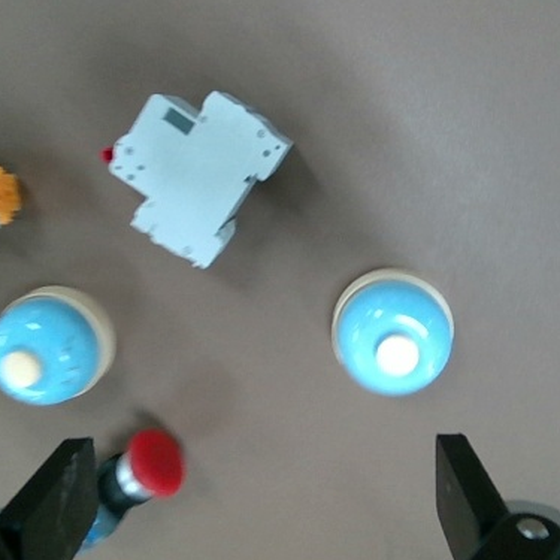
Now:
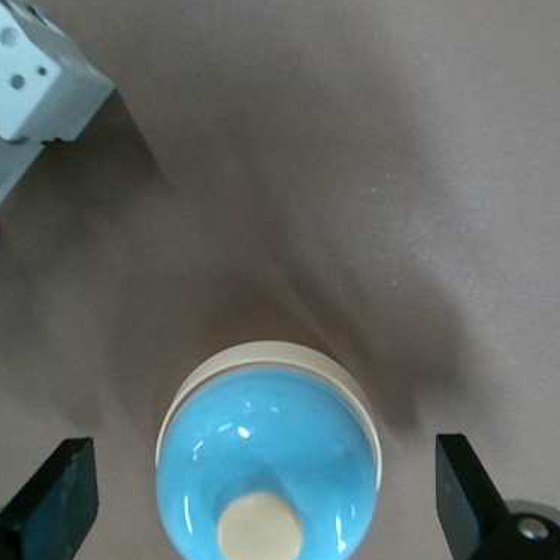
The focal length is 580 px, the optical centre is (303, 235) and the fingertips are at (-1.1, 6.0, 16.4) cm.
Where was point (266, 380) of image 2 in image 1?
[391, 288]
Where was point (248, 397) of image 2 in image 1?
[384, 296]
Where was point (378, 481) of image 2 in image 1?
[452, 335]
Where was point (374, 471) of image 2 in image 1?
[449, 330]
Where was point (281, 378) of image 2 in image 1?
[399, 286]
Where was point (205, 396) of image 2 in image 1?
[360, 297]
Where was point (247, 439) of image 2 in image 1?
[387, 314]
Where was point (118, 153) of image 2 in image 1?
[294, 176]
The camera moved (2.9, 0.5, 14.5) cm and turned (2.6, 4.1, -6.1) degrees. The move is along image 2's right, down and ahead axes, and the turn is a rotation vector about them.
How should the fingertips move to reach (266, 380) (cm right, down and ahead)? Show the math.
Match in image 1: (391, 288)
Lens distortion: small
Without the rotation = (391, 288) rotated by (-2.6, -4.1, 6.1) degrees = (342, 321)
Shift in x = 342 - 266 = 76 px
Pixels from centre = 342 - 303 = 39 px
Depth = (focal length * move right - pixels from centre * move ahead) / shift = (580 * 2.9 - 39 * 14.5) / 76 = (1682 - 565.5) / 76 = 1116.5 / 76 = 14.7 cm
Right of the camera = (x - centre x) * depth / focal length = (266 - 303) * 14.7 / 580 = -0.9 cm
Down from the camera = (y - centre y) * depth / focal length = (380 - 235) * 14.7 / 580 = 3.7 cm
Offset = (right, down, depth) - fingertips = (-0.9, 3.7, 14.7) - (-1.1, 6.0, 16.4) = (0.2, -2.3, -1.7) cm
Is that point where the fingertips would close? no
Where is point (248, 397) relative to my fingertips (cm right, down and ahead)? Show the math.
Match in image 1: (384, 296)
Lens distortion: small
Without the rotation = (384, 296) rotated by (-2.6, -4.1, 6.1) degrees = (334, 328)
Shift in x = 334 - 248 = 86 px
Pixels from centre = 334 - 303 = 31 px
Depth = (focal length * move right - pixels from centre * move ahead) / shift = (580 * 2.9 - 31 * 14.5) / 86 = (1682 - 449.5) / 86 = 1232.5 / 86 = 14.3 cm
Right of the camera = (x - centre x) * depth / focal length = (248 - 303) * 14.3 / 580 = -1.4 cm
Down from the camera = (y - centre y) * depth / focal length = (397 - 235) * 14.3 / 580 = 4.0 cm
Offset = (right, down, depth) - fingertips = (-1.4, 4.0, 14.3) - (-1.1, 6.0, 16.4) = (-0.3, -2.0, -2.1) cm
Is that point where the fingertips would close? no
